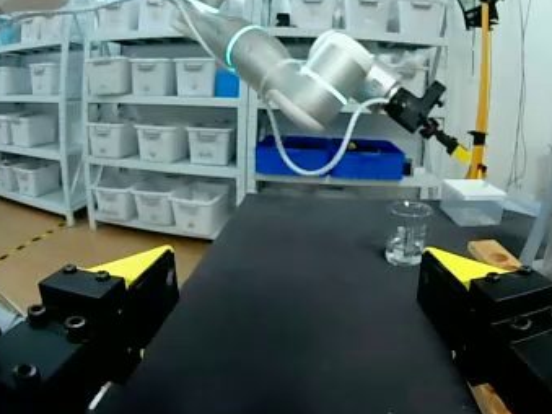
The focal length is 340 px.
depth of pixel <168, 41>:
83 in
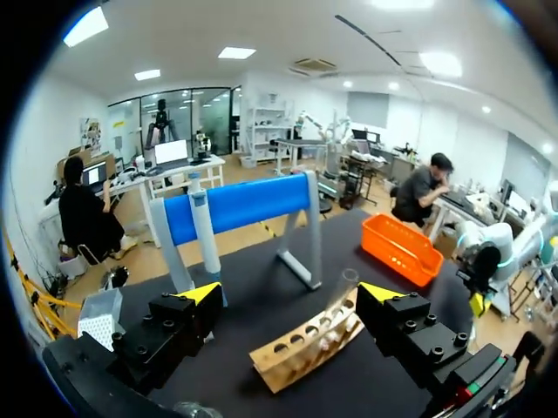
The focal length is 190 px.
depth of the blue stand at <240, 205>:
11 in
